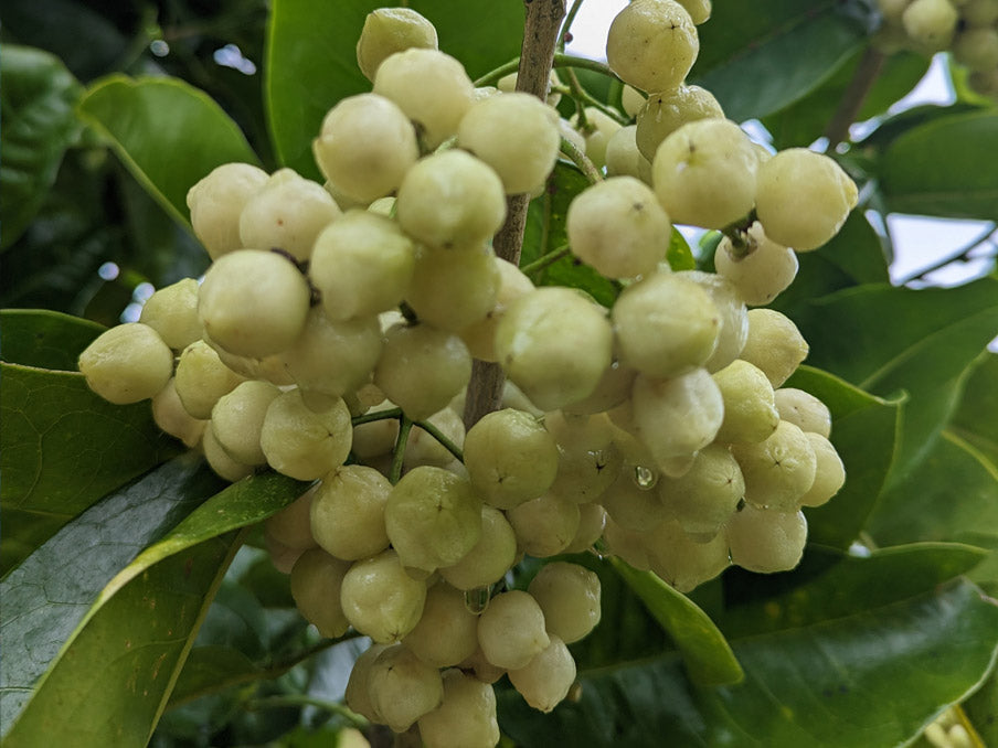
Quick one: depth of the pale green berry at <253, 302>?
A: 102mm B: 161mm
B

Find the depth of the unripe fruit at <554, 345>.
A: 158mm B: 34mm C: 16mm D: 73mm
A

Please compute the straight-line distance between the twig at <855, 96> and the green leaf at <839, 585>.
A: 51mm B: 223mm C: 136mm D: 83mm
C

